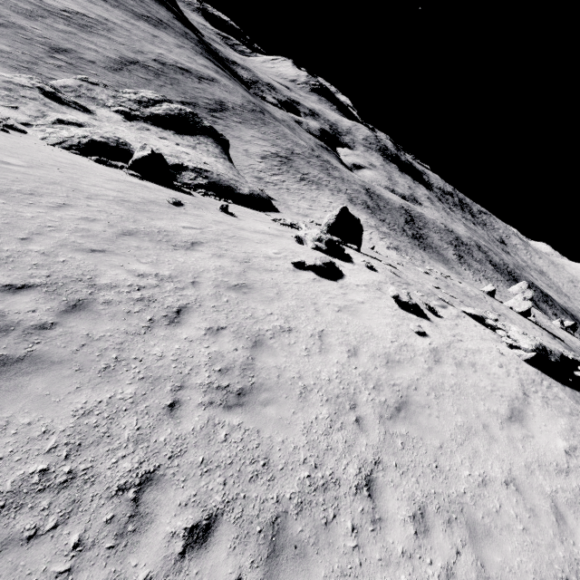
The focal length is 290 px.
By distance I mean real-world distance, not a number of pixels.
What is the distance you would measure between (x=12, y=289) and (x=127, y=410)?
3.60 meters

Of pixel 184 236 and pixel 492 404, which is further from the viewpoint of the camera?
pixel 184 236

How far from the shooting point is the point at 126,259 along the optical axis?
8.34m

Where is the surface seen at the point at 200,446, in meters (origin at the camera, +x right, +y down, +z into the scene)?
(-1.56, 2.73, 5.06)

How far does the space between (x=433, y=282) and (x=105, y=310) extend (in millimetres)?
28514

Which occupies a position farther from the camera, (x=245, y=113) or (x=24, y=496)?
(x=245, y=113)

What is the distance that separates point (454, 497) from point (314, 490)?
10.7 ft

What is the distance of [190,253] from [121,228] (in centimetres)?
231

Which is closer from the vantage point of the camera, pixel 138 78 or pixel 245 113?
pixel 138 78

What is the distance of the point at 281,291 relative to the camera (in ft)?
34.3

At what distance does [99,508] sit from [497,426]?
9.76 m

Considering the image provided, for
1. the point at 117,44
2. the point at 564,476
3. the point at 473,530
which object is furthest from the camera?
the point at 117,44

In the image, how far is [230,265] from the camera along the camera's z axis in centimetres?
1051

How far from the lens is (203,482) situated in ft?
15.3

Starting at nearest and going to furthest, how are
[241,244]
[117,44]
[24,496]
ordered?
[24,496]
[241,244]
[117,44]

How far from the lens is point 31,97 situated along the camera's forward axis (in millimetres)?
22891

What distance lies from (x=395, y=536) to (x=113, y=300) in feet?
24.6

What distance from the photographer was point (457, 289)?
108 feet

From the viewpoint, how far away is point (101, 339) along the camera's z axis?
587cm

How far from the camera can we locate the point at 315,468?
5625mm

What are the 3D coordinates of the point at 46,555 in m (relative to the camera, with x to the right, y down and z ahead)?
(-2.85, 3.12, 3.40)

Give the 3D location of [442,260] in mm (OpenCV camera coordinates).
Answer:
(38669, -7458, 73438)

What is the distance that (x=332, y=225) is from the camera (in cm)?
2120
